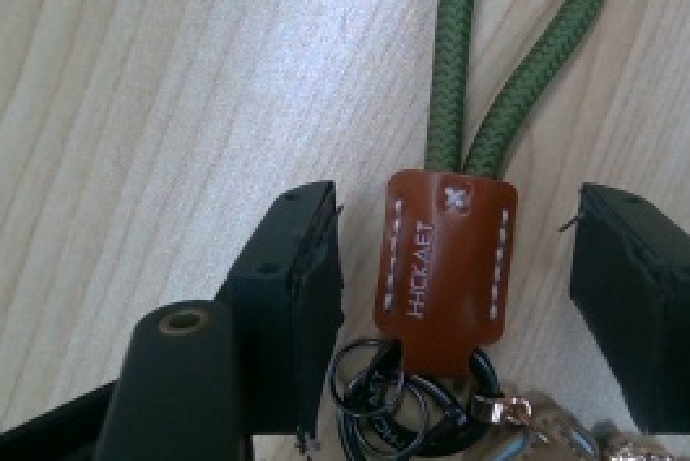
Check whether the brown leather tag measures more than 5 centimeters from side to side.
no

I'd like the real length of the brown leather tag, please.
about 4.0 centimeters

